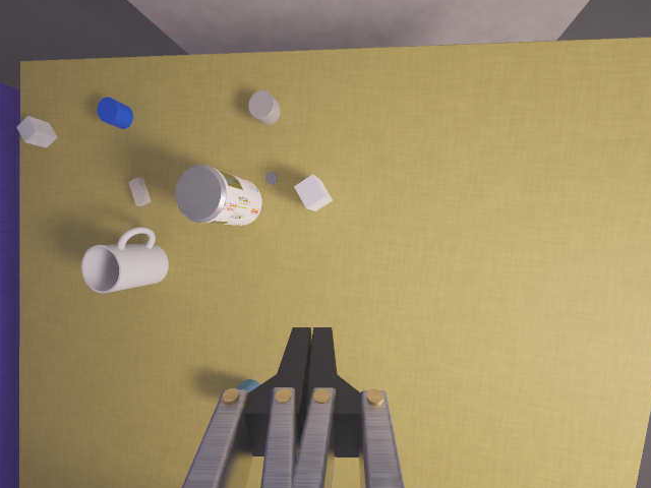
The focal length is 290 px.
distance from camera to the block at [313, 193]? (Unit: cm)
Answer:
41
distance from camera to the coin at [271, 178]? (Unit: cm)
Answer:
47
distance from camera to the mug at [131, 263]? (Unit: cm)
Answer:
45
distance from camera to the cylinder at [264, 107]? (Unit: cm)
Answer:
44
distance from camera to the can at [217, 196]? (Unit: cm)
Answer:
37
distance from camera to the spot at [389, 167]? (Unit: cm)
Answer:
43
